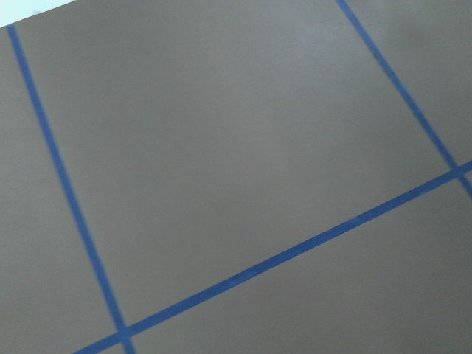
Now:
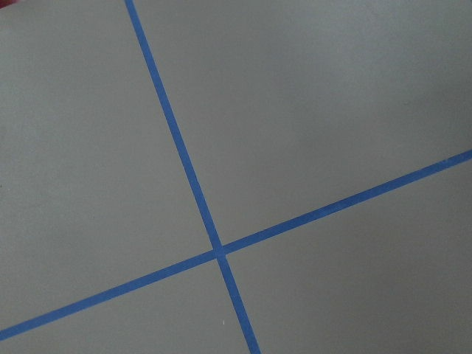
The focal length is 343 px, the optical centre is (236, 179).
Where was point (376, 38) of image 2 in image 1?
[329, 82]
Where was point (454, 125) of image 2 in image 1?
[411, 165]
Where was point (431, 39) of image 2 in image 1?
[382, 79]
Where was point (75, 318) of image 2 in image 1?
out of view
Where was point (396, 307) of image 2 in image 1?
out of view
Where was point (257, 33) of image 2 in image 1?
[212, 83]
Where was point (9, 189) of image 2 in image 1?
out of view
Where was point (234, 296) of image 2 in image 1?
out of view
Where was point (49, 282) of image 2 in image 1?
out of view
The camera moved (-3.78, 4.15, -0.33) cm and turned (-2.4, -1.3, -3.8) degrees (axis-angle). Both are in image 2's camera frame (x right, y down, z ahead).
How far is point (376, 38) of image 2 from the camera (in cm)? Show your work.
Same point in image 1: (329, 82)
Lens distortion: small
Without the rotation = (329, 82) rotated by (2.4, 1.3, 3.8) degrees = (345, 72)
Parallax in y = 72 - 38 = 34 px
Pixels from centre = 72 - 179 = -107 px
Depth = (focal length · move down - pixels from centre · move ahead) / parallax = (343 · 4.15 - (-107) · (-0.33)) / 34 = (1423.45 - 35.31) / 34 = 1388.14 / 34 = 40.8 cm
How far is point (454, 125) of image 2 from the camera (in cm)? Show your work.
Same point in image 1: (411, 165)
Lens distortion: small
Without the rotation = (411, 165) rotated by (2.4, 1.3, 3.8) degrees = (422, 162)
Parallax in y = 162 - 125 = 37 px
Pixels from centre = 162 - 179 = -17 px
Depth = (focal length · move down - pixels from centre · move ahead) / parallax = (343 · 4.15 - (-17) · (-0.33)) / 37 = (1423.45 - 5.61) / 37 = 1417.84 / 37 = 38.3 cm
